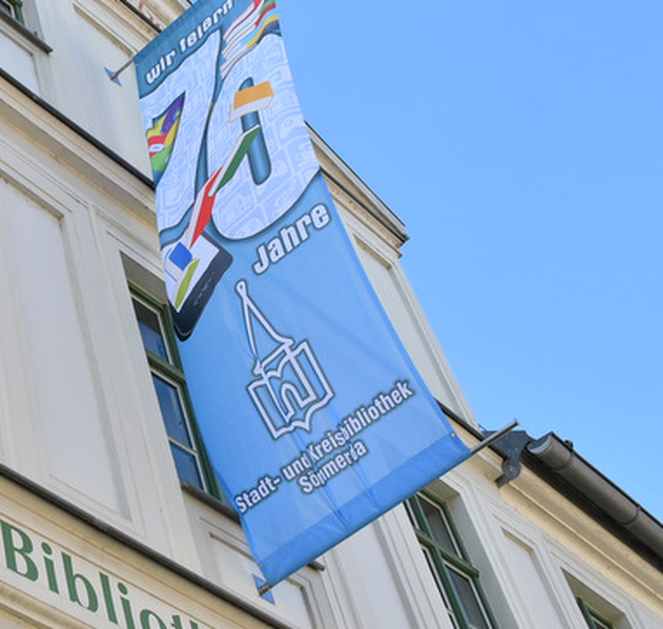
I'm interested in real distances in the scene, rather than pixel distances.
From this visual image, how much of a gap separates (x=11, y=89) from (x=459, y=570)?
510 cm

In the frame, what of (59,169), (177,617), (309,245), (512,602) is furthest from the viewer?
(512,602)

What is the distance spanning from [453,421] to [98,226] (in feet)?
15.9

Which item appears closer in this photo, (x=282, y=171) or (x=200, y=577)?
(x=200, y=577)

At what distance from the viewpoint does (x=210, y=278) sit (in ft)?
27.6

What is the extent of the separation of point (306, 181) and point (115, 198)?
6.79 ft

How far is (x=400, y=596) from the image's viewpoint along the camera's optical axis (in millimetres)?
9566

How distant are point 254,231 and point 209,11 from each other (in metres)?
3.06

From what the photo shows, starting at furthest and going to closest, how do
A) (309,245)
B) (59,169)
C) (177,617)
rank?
1. (59,169)
2. (309,245)
3. (177,617)

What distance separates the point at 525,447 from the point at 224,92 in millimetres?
5126

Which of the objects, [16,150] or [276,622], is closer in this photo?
[276,622]

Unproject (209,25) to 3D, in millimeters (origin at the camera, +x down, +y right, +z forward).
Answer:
(-2181, -923, 10687)

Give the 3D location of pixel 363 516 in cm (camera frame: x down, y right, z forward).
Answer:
(98, 15, 686)

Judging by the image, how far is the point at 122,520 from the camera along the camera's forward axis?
7174mm

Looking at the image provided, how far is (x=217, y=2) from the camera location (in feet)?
35.2

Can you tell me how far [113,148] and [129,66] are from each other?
158cm

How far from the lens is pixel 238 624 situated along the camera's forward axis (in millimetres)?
7222

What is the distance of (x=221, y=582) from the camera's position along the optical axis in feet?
25.0

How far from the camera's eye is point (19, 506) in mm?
6306

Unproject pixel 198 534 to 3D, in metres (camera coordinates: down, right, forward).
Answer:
(1.22, -0.73, 7.82)

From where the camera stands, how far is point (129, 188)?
10.1m

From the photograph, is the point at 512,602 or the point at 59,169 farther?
the point at 512,602

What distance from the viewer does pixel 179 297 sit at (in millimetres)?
8570
